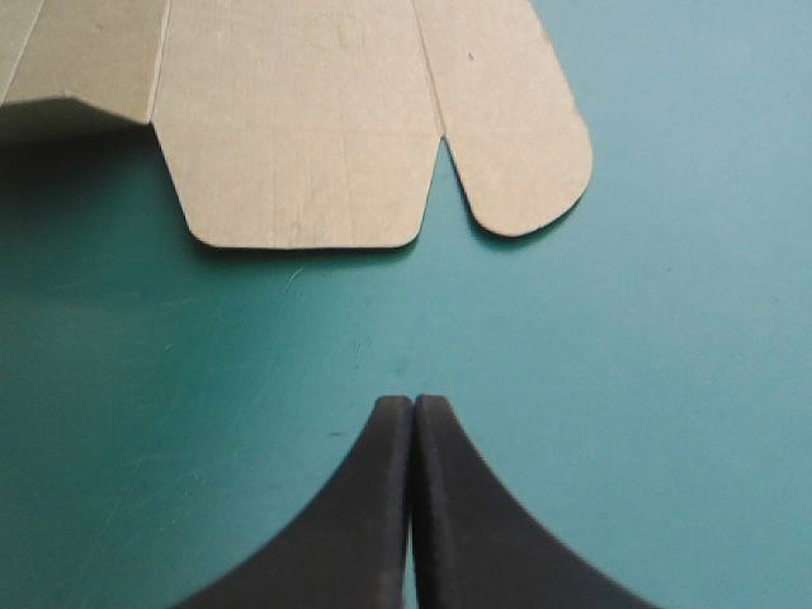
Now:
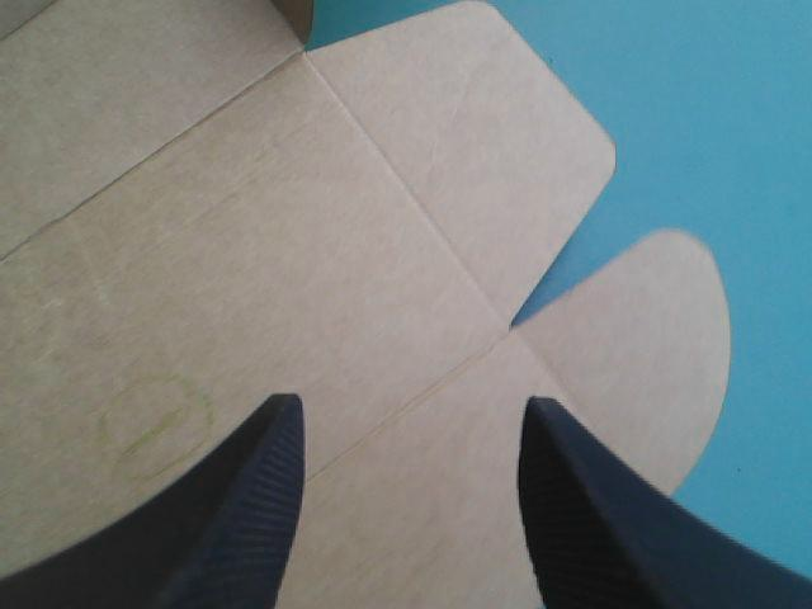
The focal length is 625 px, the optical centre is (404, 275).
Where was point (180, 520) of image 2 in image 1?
on the gripper
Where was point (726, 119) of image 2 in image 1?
[607, 61]
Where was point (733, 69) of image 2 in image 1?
[607, 34]
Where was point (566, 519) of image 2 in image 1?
on the gripper
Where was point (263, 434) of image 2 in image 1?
on the gripper
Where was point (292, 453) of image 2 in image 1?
on the gripper
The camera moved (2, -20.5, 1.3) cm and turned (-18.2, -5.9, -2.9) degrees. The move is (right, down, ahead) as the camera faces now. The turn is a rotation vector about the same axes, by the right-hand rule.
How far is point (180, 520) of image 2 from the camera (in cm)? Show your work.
Same point in image 1: it moves with the camera, so can't triangulate
Estimated depth ≈ 7.6 cm
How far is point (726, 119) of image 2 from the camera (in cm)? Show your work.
Same point in image 1: (607, 61)
Lens distortion: small
Without the rotation = (607, 61) rotated by (18.2, 5.9, 2.9) degrees = (747, -199)
Shift in y = -199 − 119 = -318 px
Pixels from centre = -199 − 275 = -474 px
Depth = (focal length × move down − pixels from centre × move ahead) ÷ shift = (625 × (-20.5) − (-474) × 1.3) ÷ (-318) = (-12812.5 − (-616.2)) ÷ (-318) = -12196.3 ÷ (-318) = 38.4 cm
